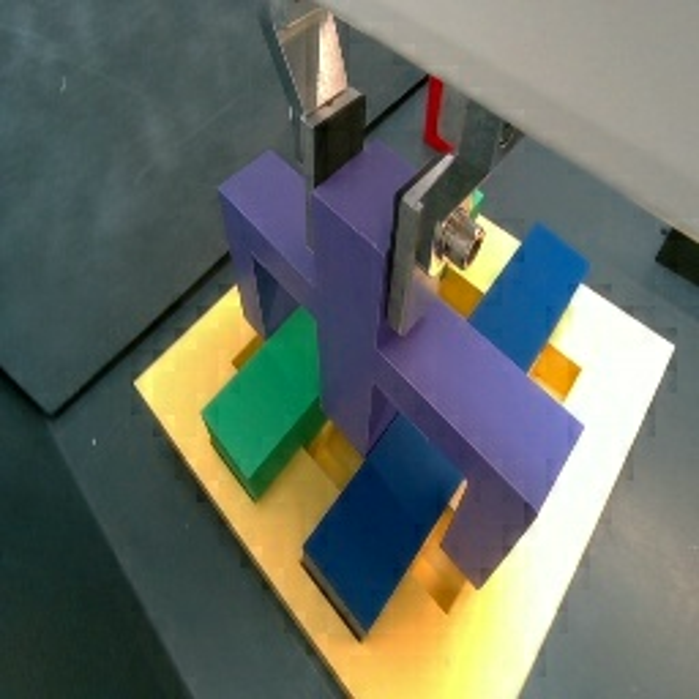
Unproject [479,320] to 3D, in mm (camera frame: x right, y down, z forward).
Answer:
(75, -13, 231)

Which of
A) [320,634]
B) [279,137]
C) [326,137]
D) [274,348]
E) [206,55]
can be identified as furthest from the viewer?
[279,137]

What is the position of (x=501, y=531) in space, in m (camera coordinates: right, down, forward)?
(0.053, 0.045, 0.142)

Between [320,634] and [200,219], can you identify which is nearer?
[320,634]

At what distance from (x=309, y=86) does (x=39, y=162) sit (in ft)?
0.88

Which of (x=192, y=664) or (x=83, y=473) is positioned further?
(x=83, y=473)

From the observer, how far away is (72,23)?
0.30 metres

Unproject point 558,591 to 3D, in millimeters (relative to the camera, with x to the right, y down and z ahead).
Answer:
(99, 82, 193)

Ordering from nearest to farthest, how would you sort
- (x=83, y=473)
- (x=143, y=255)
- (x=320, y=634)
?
(x=320, y=634) → (x=83, y=473) → (x=143, y=255)

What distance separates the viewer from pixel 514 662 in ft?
0.59

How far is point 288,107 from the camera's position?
1.295 ft

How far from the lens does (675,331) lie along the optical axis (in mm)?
321

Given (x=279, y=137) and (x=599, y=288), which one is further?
(x=279, y=137)

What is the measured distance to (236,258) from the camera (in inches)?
8.18

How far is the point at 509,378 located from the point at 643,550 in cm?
18.3

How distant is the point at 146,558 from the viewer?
26.1cm

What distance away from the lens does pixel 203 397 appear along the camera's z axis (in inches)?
9.78

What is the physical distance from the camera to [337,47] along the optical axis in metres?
0.13

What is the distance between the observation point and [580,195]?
0.40m

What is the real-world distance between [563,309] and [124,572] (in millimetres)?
280

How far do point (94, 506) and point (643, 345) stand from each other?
1.152ft

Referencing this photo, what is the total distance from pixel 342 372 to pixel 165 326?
222 mm

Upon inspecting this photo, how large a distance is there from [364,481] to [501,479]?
73 mm
